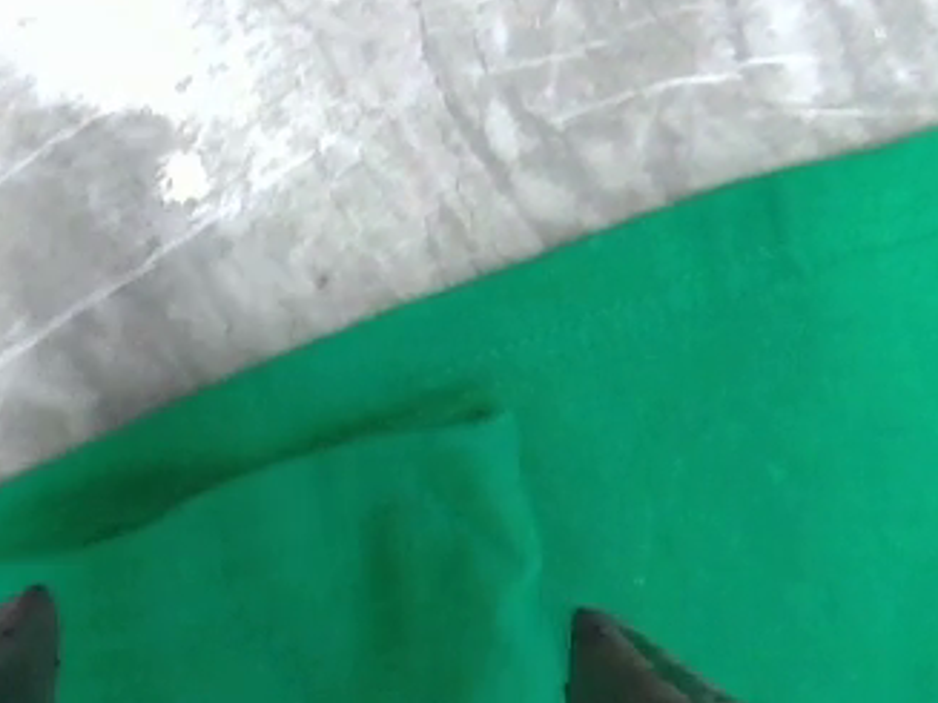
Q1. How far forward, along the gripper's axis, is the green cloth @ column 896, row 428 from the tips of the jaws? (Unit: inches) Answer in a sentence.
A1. Depth-wise, along the approach, the green cloth @ column 896, row 428 lies in front of the fingers by 2.8 in.

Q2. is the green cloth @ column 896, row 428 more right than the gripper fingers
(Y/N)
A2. Y

